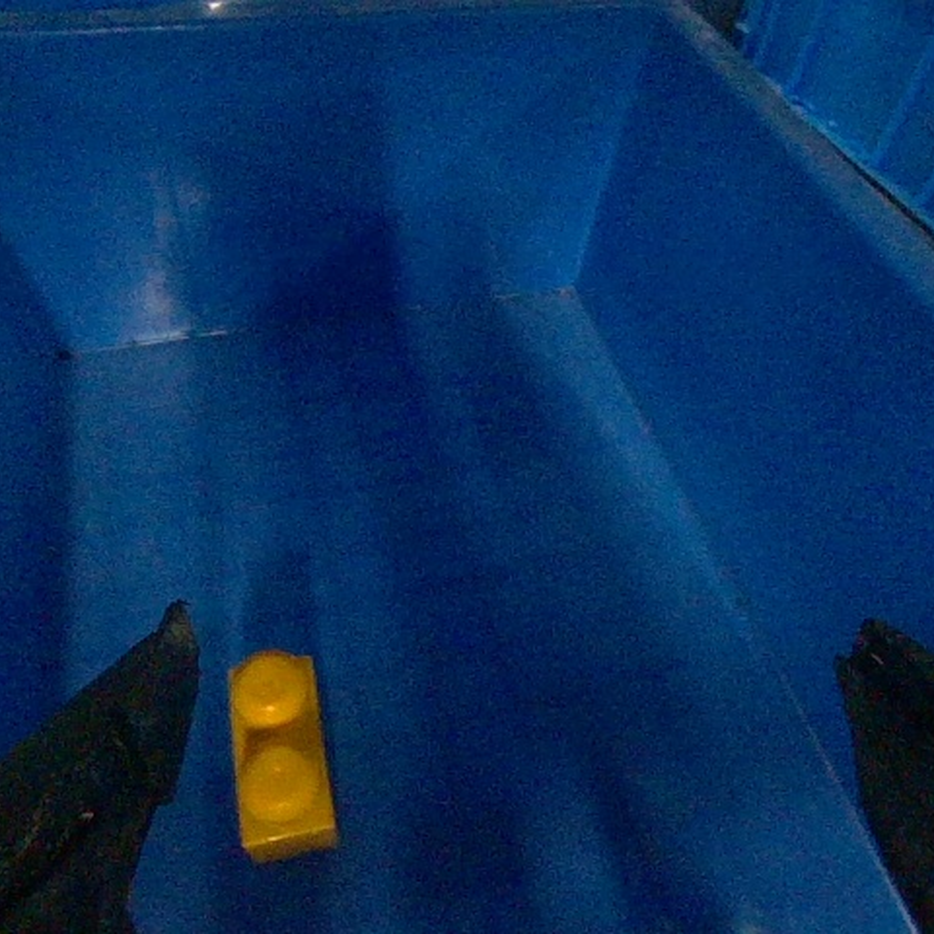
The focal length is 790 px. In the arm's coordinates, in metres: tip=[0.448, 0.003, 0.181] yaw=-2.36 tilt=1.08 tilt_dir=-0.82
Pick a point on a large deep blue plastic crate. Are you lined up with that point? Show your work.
Large deep blue plastic crate: at (477, 351)
Where the gripper would land if lowered vertically: (445, 859)
Offset right in the image ≈ 0.025 m
Offset up in the image ≈ 0.271 m
Image right, in the arm's axes = (cos(yaw), sin(yaw)) = (cos(-2.36), sin(-2.36)) = (-0.710, -0.704)
Image up, in the arm's axes = (-sin(yaw), cos(yaw)) = (0.704, -0.710)
Move = offset right × image right + offset up × image up = 0.025 × (-0.710, -0.704) + 0.271 × (0.704, -0.710) = (0.173, -0.210) m
Goal = tip + move = (0.448, 0.003) + (0.173, -0.210) = (0.621, -0.207) m
Distance to move = √(0.173² + (-0.210)²) = 0.272 m
Lined up (within 0.02 m)? 0.272 ≥ 0.02, so no
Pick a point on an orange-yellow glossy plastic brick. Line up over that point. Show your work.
Orange-yellow glossy plastic brick: at (287, 818)
Where the gripper would land if lowered vertically: (445, 859)
Offset right in the image ≈ -0.052 m
Offset up in the image ≈ 0.007 m
Image right, in the arm's axes = (cos(yaw), sin(yaw)) = (cos(-2.36), sin(-2.36)) = (-0.710, -0.704)
Image up, in the arm's axes = (-sin(yaw), cos(yaw)) = (0.704, -0.710)
Move = offset right × image right + offset up × image up = -0.052 × (-0.710, -0.704) + 0.007 × (0.704, -0.710) = (0.042, 0.032) m
Goal = tip + move = (0.448, 0.003) + (0.042, 0.032) = (0.490, 0.035) m
Distance to move = √(0.042² + 0.032²) = 0.053 m
Lined up before the move (within 0.02 m)? 0.053 ≥ 0.02, so no
